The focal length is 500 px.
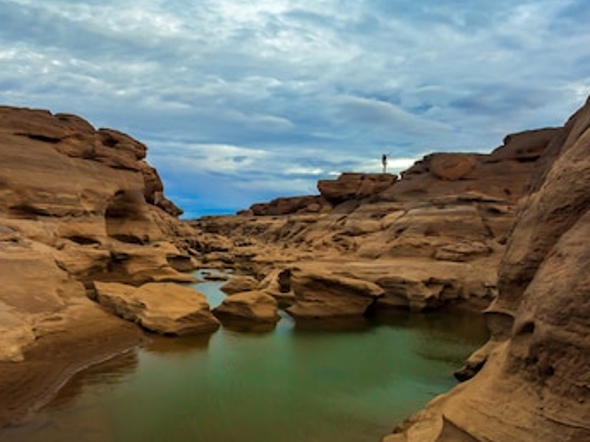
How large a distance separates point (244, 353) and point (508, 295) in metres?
7.51

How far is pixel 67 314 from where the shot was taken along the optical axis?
1332 centimetres

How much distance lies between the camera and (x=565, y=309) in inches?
213

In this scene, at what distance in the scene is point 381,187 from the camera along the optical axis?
49601 mm

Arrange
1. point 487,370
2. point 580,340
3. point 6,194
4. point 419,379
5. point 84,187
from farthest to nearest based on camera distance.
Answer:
point 84,187, point 6,194, point 419,379, point 487,370, point 580,340

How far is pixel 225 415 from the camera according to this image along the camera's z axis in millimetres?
9487

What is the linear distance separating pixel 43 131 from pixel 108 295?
42.9 feet

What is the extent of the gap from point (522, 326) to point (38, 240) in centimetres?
1751

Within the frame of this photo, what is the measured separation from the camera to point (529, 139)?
39780mm

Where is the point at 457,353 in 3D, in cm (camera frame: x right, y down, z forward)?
(478, 395, 1559)

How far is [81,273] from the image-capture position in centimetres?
1889

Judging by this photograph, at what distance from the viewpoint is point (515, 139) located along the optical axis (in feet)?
134

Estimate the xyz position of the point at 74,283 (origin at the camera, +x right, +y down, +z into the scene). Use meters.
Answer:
(-7.37, 2.07, 16.10)

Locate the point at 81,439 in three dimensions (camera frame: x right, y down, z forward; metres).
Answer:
(-3.43, 3.48, 7.85)

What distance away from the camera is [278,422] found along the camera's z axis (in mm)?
9323

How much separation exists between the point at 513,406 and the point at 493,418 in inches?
10.0

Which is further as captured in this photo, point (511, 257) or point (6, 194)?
point (6, 194)

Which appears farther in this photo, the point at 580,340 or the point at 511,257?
the point at 511,257

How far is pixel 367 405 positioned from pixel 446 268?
14414 mm

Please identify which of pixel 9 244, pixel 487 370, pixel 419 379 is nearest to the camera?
pixel 487 370

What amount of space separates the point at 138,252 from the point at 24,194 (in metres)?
5.57

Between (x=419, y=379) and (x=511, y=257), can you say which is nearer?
(x=511, y=257)

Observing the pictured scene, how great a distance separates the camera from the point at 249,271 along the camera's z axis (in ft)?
115
